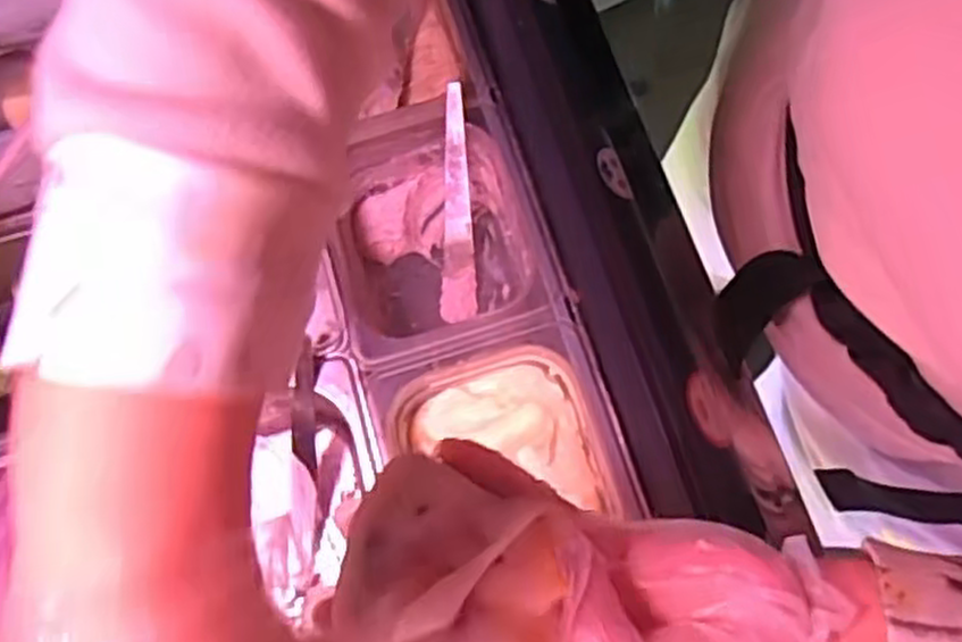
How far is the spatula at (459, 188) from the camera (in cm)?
65.9
